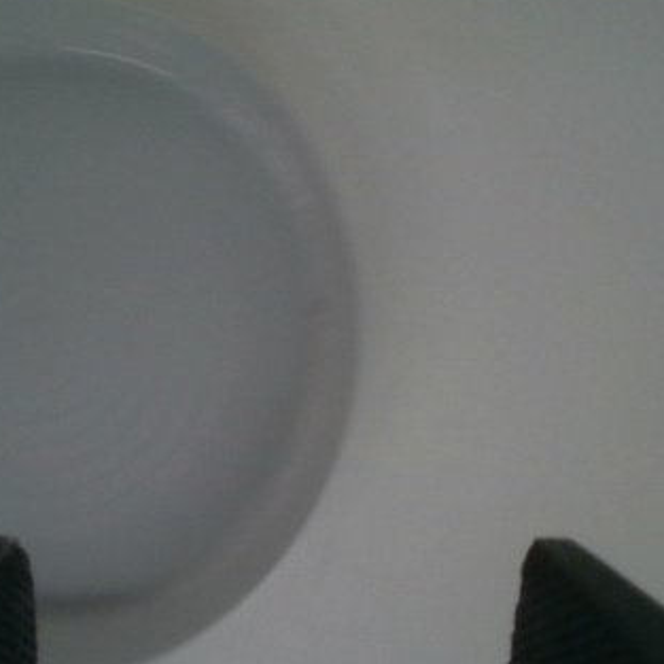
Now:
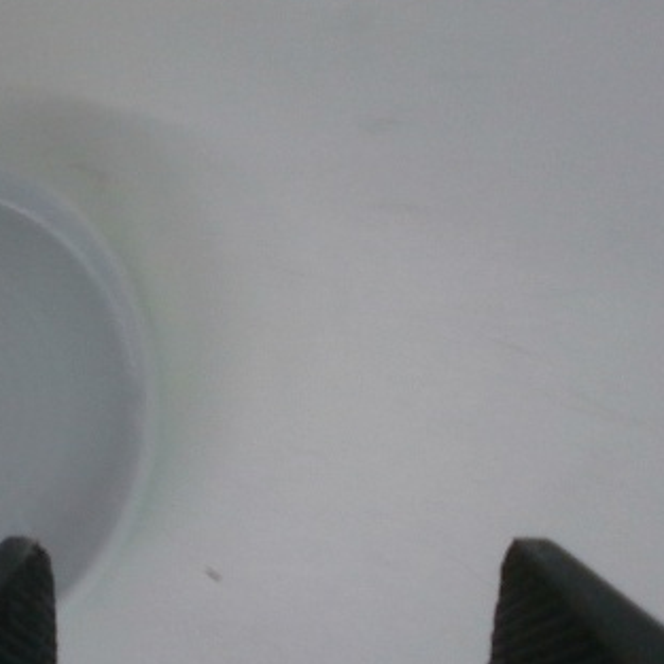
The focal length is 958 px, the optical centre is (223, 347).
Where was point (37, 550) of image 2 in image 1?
on the gripper
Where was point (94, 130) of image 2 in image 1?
out of view
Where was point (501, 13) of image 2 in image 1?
out of view
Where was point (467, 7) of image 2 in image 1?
out of view
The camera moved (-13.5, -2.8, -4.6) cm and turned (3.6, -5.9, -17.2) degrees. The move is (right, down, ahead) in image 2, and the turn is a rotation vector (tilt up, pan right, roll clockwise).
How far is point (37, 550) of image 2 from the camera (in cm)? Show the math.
In image 1: it moves with the camera, so can't triangulate
Depth by eye ≈ 11.3 cm
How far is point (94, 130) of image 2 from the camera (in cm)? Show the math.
In image 1: out of view, so can't triangulate
Depth by eye ≈ 37.2 cm
